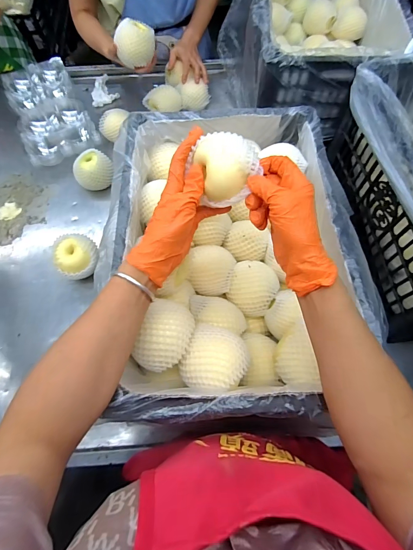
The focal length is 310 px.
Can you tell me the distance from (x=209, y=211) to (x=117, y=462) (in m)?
0.449

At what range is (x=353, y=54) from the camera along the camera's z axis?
1.874 ft

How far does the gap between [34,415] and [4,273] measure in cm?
52.3

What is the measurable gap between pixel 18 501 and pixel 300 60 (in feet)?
2.462

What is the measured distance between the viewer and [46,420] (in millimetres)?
320

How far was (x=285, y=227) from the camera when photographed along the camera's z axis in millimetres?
330

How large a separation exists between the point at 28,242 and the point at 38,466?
56.4 centimetres

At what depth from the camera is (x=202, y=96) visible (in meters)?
0.803

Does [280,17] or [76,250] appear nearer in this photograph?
[76,250]

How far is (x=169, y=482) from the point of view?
26.3 cm

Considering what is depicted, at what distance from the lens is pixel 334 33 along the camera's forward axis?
2.536ft

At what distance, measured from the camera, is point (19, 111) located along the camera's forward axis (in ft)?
2.649

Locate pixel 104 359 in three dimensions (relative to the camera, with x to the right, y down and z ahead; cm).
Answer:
(-10.7, 8.4, 34.4)

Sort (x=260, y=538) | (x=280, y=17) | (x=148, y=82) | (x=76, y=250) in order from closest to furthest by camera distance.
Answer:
(x=260, y=538) → (x=76, y=250) → (x=280, y=17) → (x=148, y=82)

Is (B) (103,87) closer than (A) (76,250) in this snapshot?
No

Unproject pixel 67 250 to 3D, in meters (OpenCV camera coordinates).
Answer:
(-0.290, -0.058, 0.647)

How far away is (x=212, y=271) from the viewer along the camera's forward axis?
54.3 cm

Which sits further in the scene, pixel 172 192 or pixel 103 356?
pixel 172 192

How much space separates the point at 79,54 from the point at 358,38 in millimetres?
1521

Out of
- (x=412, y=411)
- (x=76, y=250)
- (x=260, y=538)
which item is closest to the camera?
(x=260, y=538)

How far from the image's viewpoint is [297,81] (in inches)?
24.77

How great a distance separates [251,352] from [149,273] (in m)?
0.221

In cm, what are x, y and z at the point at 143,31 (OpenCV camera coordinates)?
(-14.3, -55.0, 61.7)
